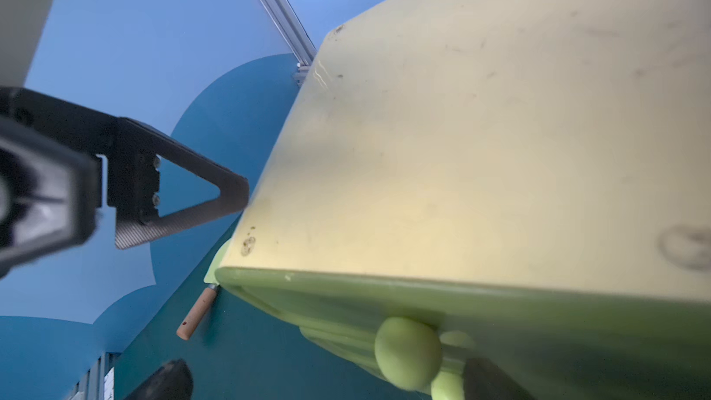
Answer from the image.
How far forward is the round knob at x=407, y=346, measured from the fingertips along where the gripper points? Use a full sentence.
In the gripper's forward direction, the gap from the tips to the round knob at x=407, y=346 measures 12 millimetres.
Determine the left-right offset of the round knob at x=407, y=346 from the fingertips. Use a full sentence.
Compared with the fingertips, the round knob at x=407, y=346 sits off to the side by 31 millimetres to the right.
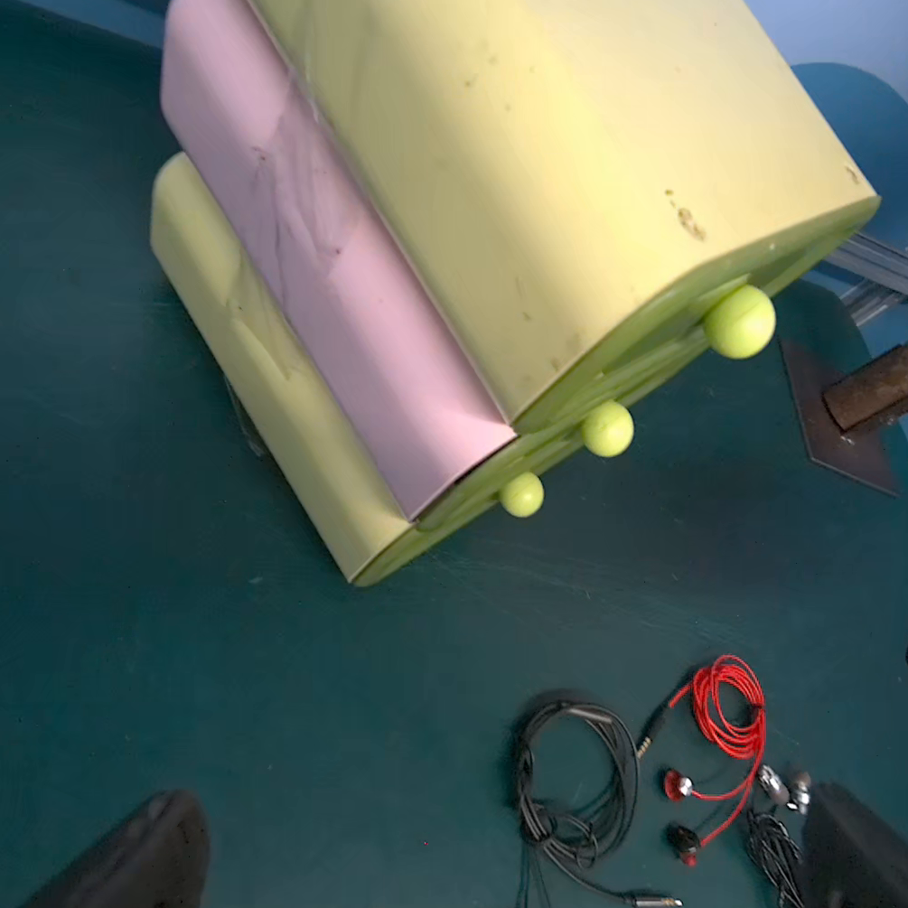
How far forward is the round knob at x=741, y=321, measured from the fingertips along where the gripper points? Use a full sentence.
In the gripper's forward direction, the gap from the tips to the round knob at x=741, y=321 measures 143 millimetres.
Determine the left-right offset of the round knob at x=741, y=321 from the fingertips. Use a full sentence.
Compared with the fingertips, the round knob at x=741, y=321 sits off to the side by 82 millimetres to the right.
